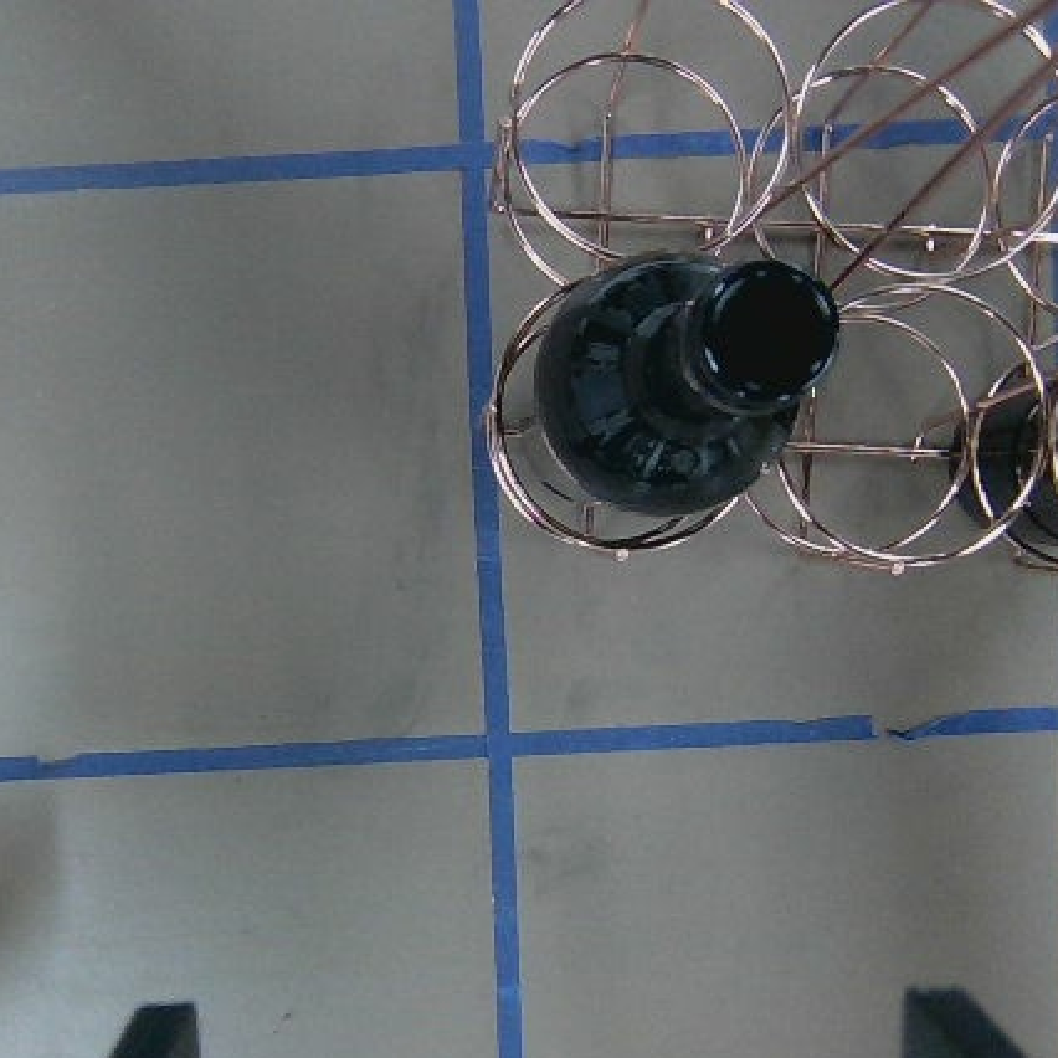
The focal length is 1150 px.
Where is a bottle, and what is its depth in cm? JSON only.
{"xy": [676, 361], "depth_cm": 24.4}
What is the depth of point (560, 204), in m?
0.458
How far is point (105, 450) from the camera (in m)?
0.464
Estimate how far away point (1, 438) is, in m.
0.464
